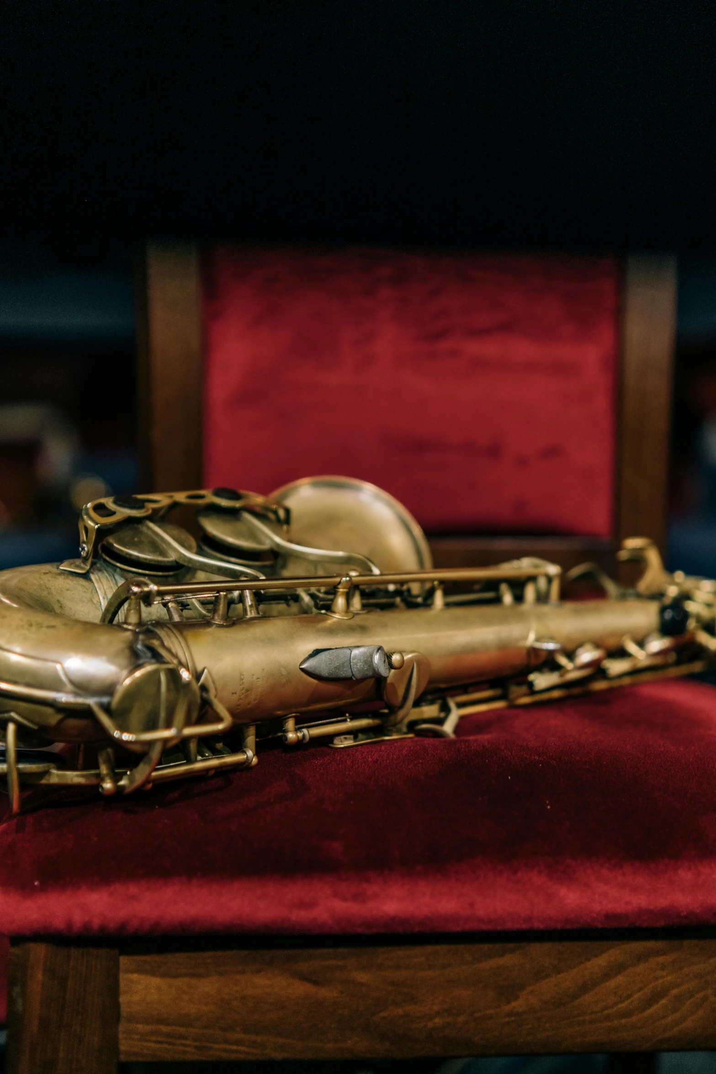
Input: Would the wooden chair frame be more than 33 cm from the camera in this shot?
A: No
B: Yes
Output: B
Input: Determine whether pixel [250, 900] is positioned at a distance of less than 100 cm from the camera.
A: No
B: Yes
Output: B
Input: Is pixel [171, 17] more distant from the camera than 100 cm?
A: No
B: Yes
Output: A
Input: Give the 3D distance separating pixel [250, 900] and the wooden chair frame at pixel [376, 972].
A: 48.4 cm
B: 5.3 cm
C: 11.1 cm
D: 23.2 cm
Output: C
